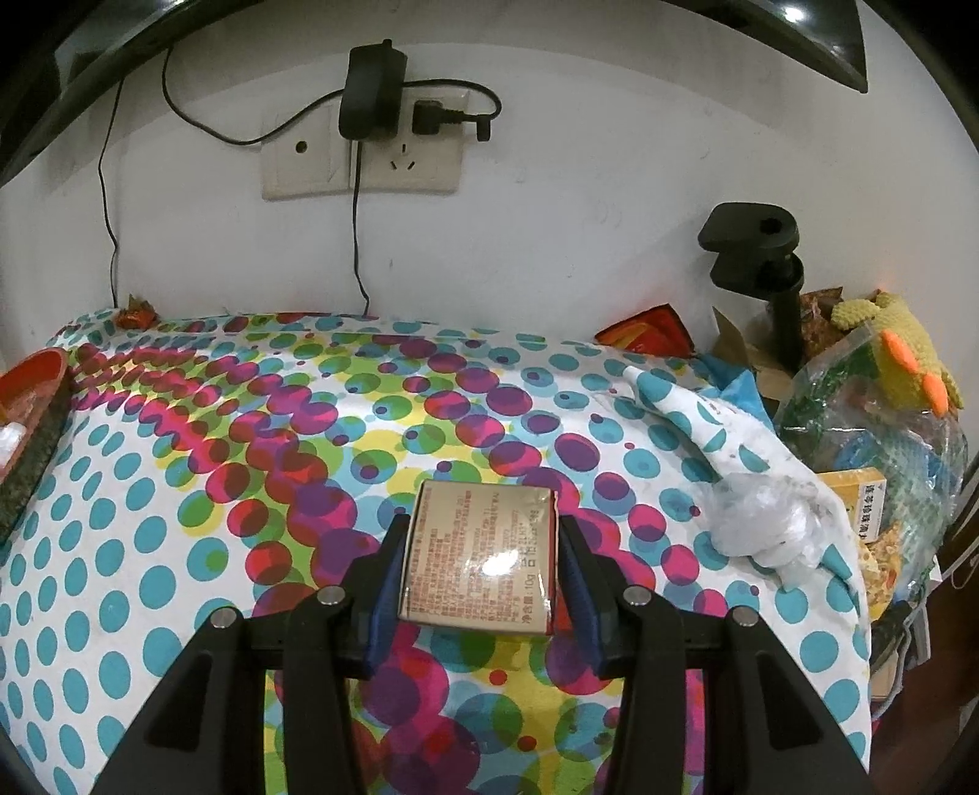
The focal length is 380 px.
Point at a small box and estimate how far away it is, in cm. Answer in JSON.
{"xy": [481, 542], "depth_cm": 10.0}
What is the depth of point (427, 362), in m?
0.270
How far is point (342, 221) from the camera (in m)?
0.262
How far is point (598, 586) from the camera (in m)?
0.077
